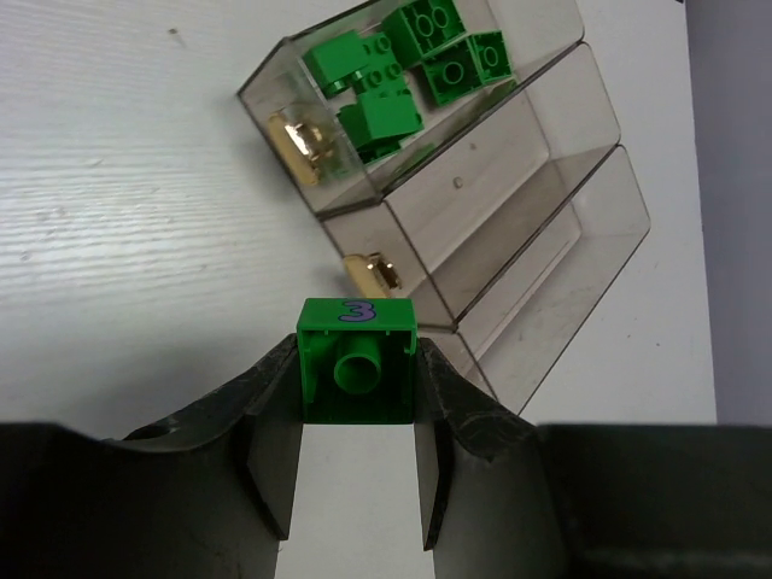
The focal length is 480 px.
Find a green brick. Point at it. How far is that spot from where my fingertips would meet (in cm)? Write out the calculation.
Where the fingertips would meet: at (359, 347), depth ≈ 14.9 cm
Green brick: at (357, 344), depth ≈ 13.1 cm
Forward = object depth − fingertip depth = 13.1 − 14.9 = -1.8 cm
Right of the fingertips ≈ 0.0 cm
Down from the fingertips ≈ -0.3 cm
Distance = √(forward² + right² + down²) = √((-1.8)² + 0.0² + (-0.3)²) = 1.8 cm
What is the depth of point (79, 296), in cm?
20.9
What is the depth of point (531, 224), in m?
0.306
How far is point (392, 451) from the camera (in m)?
0.306
